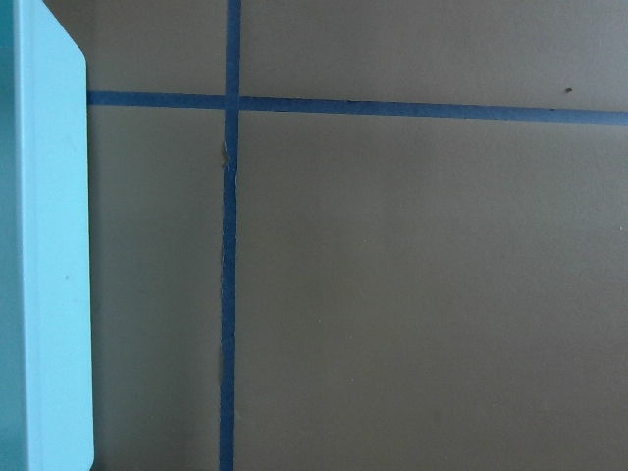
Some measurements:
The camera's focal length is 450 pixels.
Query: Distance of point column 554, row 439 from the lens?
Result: About 13.9 in.
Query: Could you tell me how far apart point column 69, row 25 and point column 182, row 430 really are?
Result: About 11.8 in.
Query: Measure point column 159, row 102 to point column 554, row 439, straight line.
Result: About 15.5 in.
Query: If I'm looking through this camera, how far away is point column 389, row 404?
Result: About 13.5 in.
